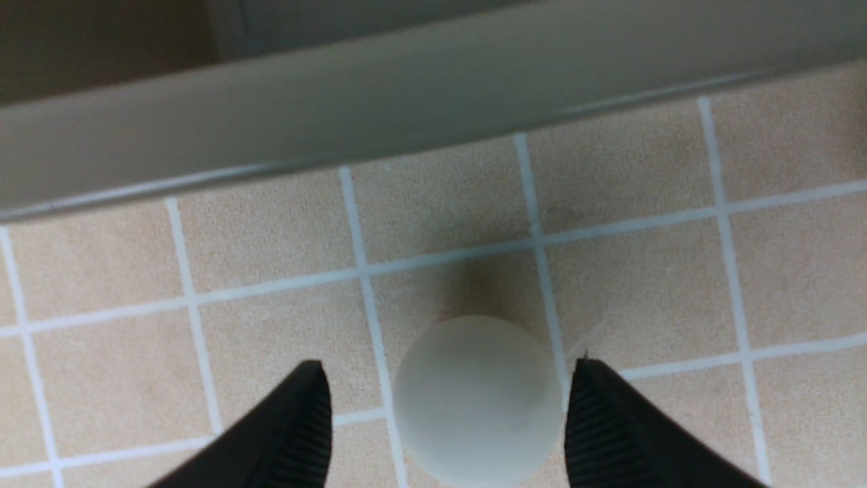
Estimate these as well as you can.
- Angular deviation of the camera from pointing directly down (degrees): 4 deg
